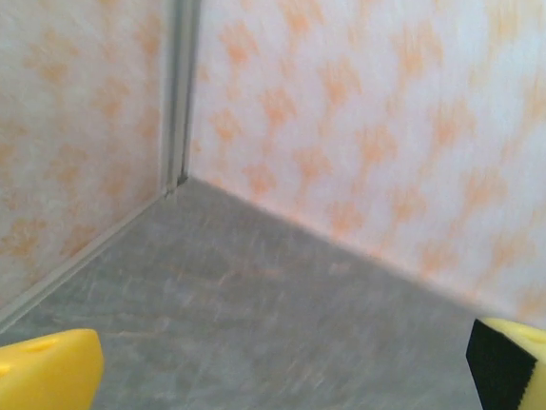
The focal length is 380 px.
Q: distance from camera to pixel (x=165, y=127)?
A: 22.4 inches
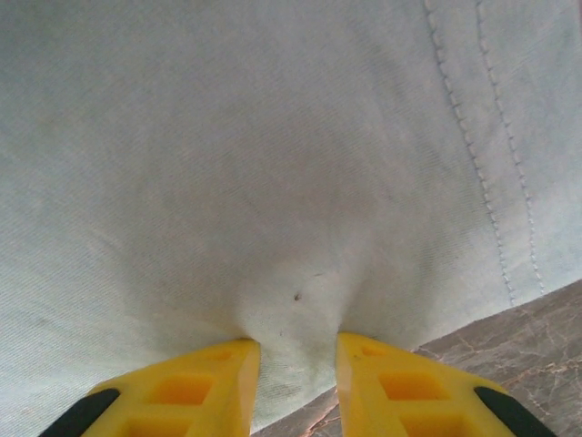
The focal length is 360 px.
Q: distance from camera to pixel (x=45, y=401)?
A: 3.5 inches
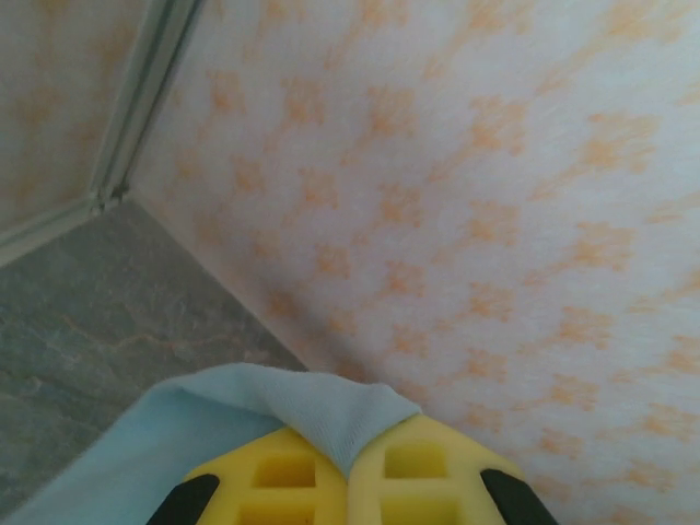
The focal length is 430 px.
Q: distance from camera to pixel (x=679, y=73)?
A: 11.8 inches
